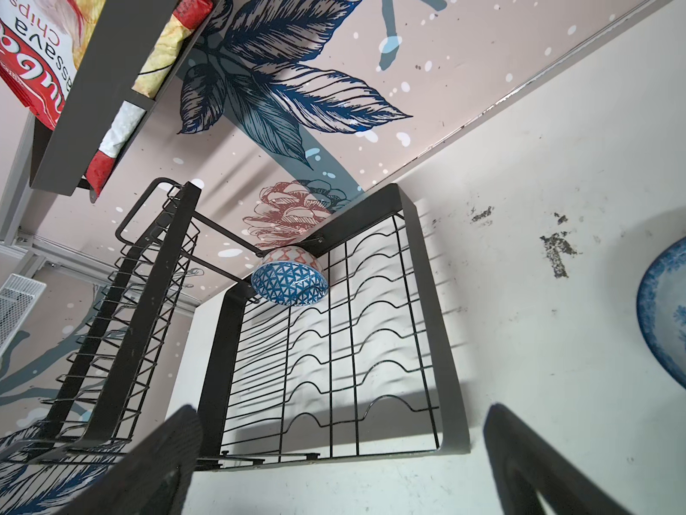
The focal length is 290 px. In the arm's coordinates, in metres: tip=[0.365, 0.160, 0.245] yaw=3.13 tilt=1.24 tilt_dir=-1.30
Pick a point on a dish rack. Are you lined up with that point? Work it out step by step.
Dish rack: pixel (445, 356)
Spot straight below the gripper: (521, 465)
Gap right in the picture ≈ -0.027 m
Gap up in the picture ≈ 0.078 m
Picture right, in the arm's axes = (cos(yaw), sin(yaw)) = (cos(3.13), sin(3.13)) = (-1.000, 0.012)
Picture up, in the arm's axes = (-sin(yaw), cos(yaw)) = (-0.012, -1.000)
Move = gap right × picture right + gap up × picture up = -0.027 × (-1.000, 0.012) + 0.078 × (-0.012, -1.000) = (0.026, -0.078) m
Goal = tip + move = (0.365, 0.160) + (0.026, -0.078) = (0.391, 0.082) m
Distance to move = √(0.026² + (-0.078)²) = 0.082 m
Lined up (within 0.02 m)? 0.082 ≥ 0.02, so no
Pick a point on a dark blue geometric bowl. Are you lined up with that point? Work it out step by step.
Dark blue geometric bowl: pixel (289, 281)
Spot straight below the gripper: (521, 465)
Gap right in the picture ≈ -0.233 m
Gap up in the picture ≈ 0.230 m
Picture right, in the arm's axes = (cos(yaw), sin(yaw)) = (cos(3.13), sin(3.13)) = (-1.000, 0.012)
Picture up, in the arm's axes = (-sin(yaw), cos(yaw)) = (-0.012, -1.000)
Move = gap right × picture right + gap up × picture up = -0.233 × (-1.000, 0.012) + 0.230 × (-0.012, -1.000) = (0.230, -0.233) m
Goal = tip + move = (0.365, 0.160) + (0.230, -0.233) = (0.595, -0.073) m
Distance to move = √(0.230² + (-0.233)²) = 0.327 m
Lined up (within 0.02 m)? 0.327 ≥ 0.02, so no
